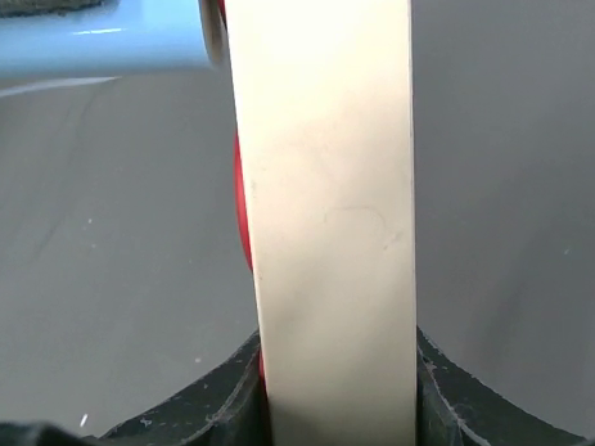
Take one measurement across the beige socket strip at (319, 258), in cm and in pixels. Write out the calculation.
Physical size ≈ 2.7 cm
Opposite edges: (253, 260), (413, 257)
Size in pixels = √((413 - 253)² + (260 - 257)²) = 160 px
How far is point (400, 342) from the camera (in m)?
0.090
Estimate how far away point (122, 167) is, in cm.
37.6
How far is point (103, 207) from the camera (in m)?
0.371
